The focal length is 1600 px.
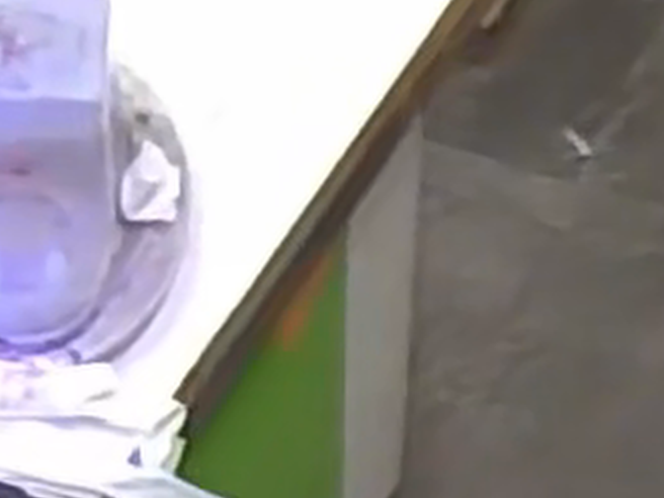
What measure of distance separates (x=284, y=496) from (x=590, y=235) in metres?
0.783

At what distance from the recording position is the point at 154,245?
3.131 feet

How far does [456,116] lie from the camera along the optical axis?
2260mm

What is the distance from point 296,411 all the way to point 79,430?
0.532 metres

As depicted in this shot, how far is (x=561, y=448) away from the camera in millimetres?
1816

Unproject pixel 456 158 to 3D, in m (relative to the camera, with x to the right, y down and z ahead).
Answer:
(0.168, -0.121, 2.193)

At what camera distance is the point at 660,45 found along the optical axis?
7.548ft

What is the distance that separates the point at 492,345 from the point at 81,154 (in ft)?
3.587

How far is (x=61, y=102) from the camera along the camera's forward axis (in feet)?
2.957

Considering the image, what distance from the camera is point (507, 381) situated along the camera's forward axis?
1903mm

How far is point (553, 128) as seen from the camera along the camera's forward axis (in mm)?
2230

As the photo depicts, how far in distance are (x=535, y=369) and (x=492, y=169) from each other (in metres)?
0.386

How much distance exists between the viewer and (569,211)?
208.2 centimetres

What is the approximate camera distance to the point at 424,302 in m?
2.006

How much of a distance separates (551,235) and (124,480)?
50.31 inches

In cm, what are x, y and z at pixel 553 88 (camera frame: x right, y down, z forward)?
(31.0, -22.4, 227.7)

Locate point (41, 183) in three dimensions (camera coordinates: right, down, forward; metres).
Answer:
(-0.166, -0.037, 0.918)
